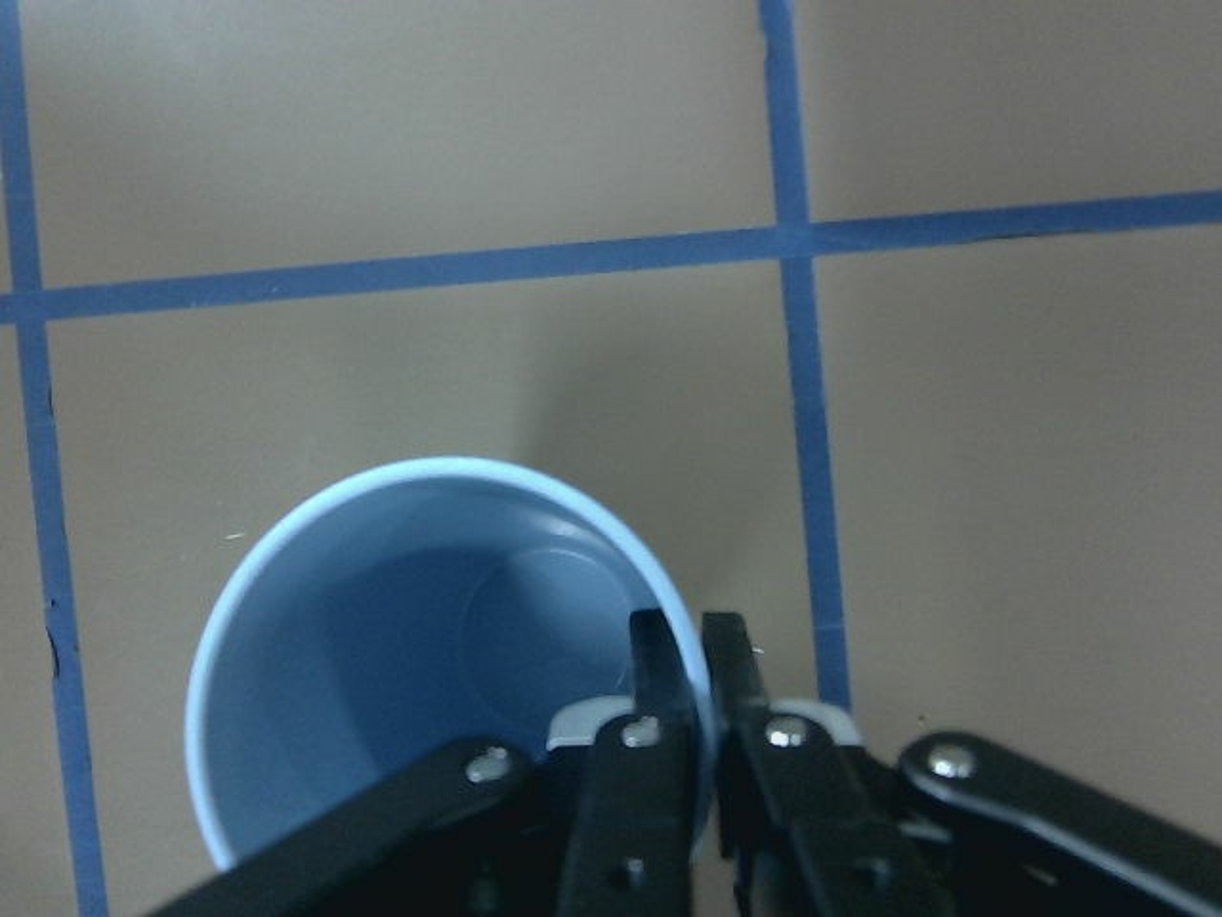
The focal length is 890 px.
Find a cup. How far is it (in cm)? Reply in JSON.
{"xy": [413, 648], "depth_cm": 20.9}
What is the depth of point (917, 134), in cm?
24.9
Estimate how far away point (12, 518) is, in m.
0.263
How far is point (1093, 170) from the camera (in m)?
0.247
